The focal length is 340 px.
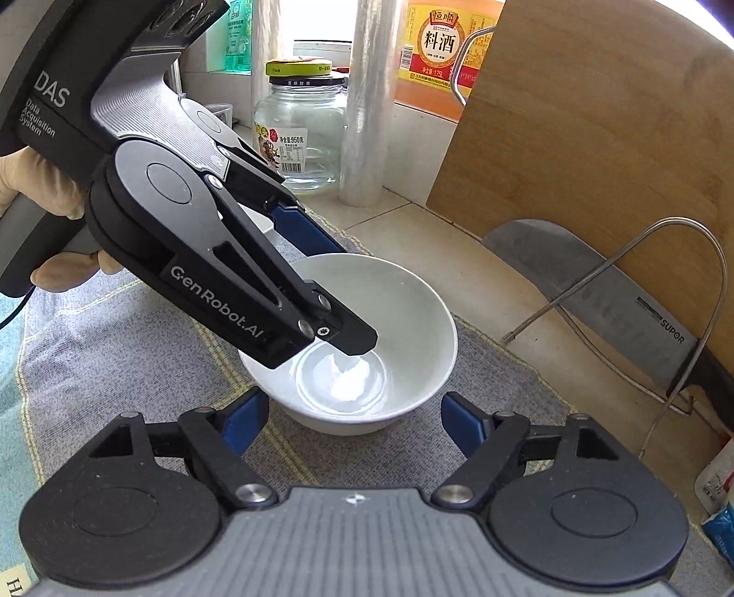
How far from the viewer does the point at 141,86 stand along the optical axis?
0.305 ft

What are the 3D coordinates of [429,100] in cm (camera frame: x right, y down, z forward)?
(7.7, -22.2, 29.7)

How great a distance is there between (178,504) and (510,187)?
24.5 centimetres

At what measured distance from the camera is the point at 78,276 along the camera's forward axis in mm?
121

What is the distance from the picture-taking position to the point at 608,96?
0.143 metres

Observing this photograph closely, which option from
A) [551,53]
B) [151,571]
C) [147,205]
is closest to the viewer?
[151,571]

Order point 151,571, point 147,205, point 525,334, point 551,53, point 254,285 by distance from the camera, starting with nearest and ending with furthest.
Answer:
point 151,571, point 147,205, point 254,285, point 551,53, point 525,334

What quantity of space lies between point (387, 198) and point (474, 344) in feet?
0.714

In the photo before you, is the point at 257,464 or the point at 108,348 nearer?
the point at 257,464

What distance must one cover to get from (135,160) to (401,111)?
0.321m

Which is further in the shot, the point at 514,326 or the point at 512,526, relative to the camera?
the point at 514,326

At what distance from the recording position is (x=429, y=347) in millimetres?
169

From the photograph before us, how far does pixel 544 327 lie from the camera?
25.1 centimetres

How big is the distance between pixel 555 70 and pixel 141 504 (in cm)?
29.0

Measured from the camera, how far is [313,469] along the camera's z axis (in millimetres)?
165

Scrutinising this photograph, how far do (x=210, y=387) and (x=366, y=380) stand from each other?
0.312 feet

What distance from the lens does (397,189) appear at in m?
0.382

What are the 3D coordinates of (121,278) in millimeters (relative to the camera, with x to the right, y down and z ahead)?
(-205, -33, 249)

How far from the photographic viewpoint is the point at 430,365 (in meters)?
0.161

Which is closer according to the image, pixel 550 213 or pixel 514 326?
pixel 550 213

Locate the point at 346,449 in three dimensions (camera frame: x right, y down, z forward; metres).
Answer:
(-0.005, 0.072, 0.175)

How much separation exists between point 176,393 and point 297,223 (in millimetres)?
125

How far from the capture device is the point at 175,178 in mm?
90
